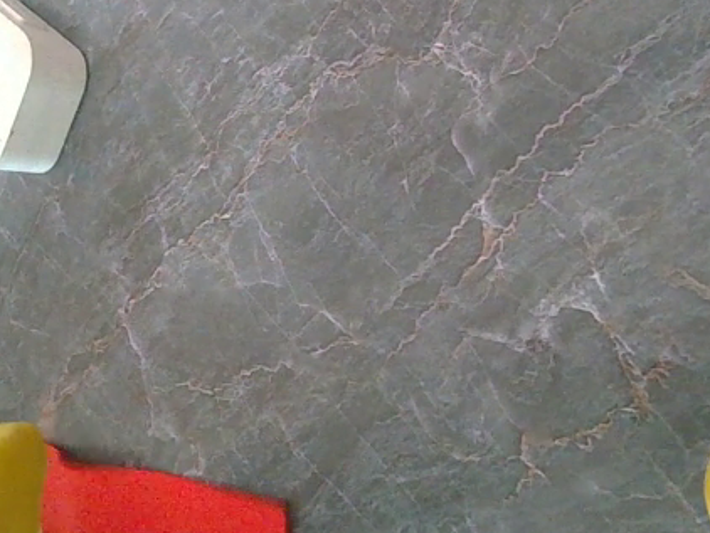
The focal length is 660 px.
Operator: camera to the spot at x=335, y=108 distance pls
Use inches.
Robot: Roughly 7.3 inches
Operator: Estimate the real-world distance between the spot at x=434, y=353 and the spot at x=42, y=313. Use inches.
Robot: Roughly 6.8 inches
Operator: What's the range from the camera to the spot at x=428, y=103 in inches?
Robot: Roughly 6.7 inches
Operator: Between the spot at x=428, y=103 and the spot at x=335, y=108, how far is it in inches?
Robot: Roughly 1.2 inches
